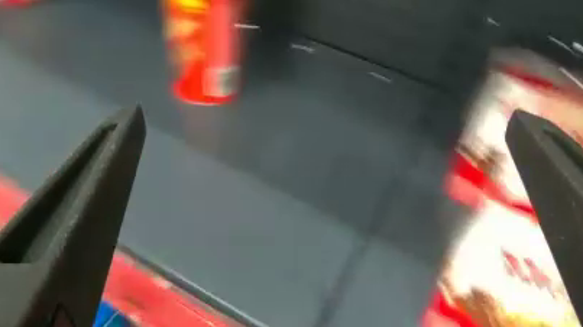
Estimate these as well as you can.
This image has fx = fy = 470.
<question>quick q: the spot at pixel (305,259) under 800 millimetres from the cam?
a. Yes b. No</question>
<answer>a</answer>
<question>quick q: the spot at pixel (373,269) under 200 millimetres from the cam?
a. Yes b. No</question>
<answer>b</answer>
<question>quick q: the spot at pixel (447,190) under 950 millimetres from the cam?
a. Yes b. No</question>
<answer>a</answer>
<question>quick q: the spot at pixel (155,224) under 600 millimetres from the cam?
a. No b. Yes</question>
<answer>b</answer>
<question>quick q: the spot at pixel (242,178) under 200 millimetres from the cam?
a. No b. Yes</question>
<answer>a</answer>
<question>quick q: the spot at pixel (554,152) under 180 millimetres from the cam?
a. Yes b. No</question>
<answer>a</answer>
